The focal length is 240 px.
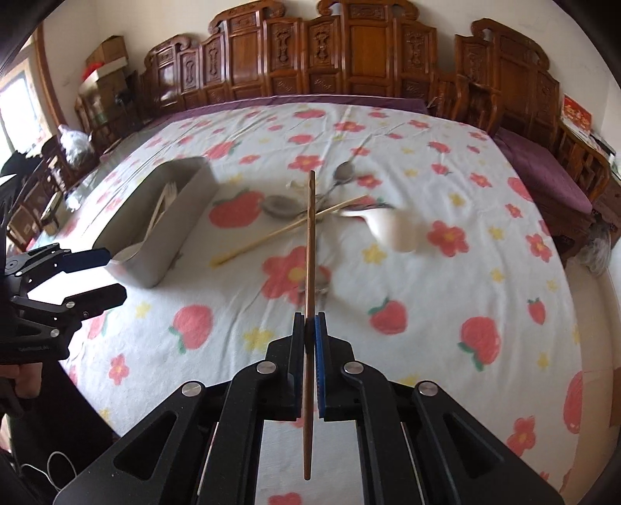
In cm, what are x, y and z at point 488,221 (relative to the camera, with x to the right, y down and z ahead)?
(24.7, -5.6, 25.9)

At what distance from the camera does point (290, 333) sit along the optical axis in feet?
0.660

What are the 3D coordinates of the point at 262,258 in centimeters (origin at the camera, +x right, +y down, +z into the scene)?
(-5.0, -0.3, 25.3)

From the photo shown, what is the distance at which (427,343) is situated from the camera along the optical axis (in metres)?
0.180

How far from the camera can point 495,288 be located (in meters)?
0.201

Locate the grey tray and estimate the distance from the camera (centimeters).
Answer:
(175,222), 25.8 centimeters

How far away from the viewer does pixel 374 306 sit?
0.685 ft

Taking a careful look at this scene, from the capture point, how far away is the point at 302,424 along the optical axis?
0.502ft

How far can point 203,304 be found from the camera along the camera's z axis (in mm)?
225

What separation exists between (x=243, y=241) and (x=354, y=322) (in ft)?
0.509

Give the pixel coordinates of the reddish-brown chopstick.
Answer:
[311, 233]

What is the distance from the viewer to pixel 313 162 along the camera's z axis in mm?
363

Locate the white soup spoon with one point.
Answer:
(396,229)

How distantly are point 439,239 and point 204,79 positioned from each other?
1684 mm

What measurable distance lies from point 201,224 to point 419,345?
0.968ft

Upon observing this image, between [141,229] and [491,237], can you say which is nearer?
[491,237]

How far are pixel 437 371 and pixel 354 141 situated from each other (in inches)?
15.76

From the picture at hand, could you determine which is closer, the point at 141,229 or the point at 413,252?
the point at 413,252

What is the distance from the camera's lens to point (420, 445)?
49mm

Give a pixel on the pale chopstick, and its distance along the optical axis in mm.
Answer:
(272, 235), 271 mm

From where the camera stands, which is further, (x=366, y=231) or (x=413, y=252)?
(x=366, y=231)
